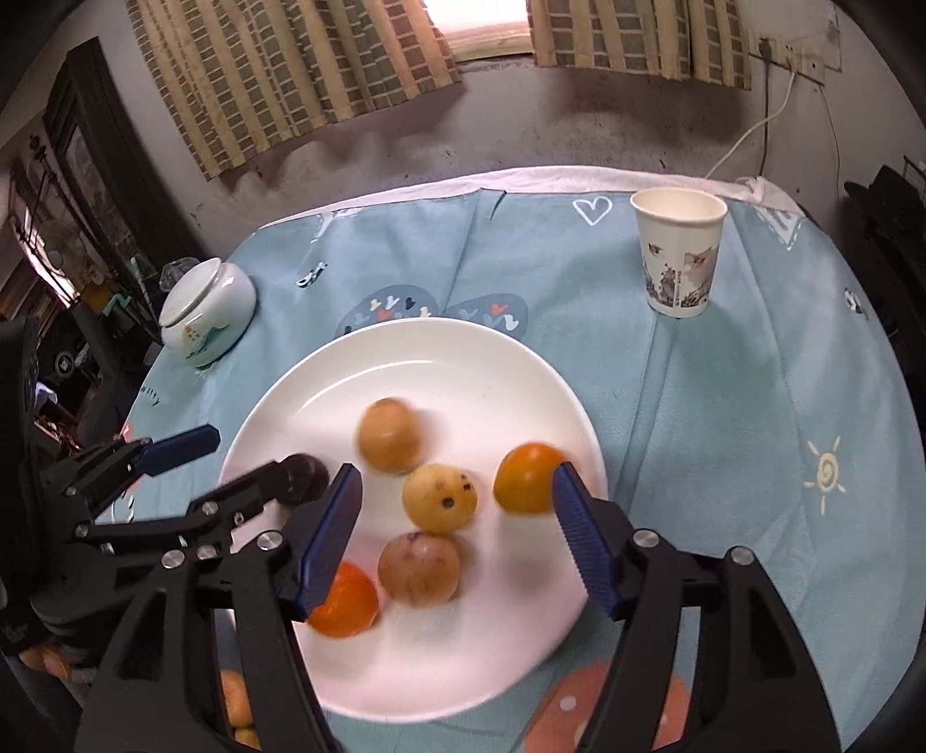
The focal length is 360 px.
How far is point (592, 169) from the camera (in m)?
0.355
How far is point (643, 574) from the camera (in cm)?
6.4
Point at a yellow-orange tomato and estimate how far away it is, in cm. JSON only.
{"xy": [522, 487], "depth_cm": 16.3}
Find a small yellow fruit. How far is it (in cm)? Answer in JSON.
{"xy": [438, 495], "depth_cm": 16.6}
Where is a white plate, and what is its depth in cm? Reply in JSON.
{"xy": [484, 393], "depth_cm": 22.4}
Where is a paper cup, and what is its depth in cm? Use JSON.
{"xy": [680, 223], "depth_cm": 17.2}
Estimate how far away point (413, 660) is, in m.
0.145
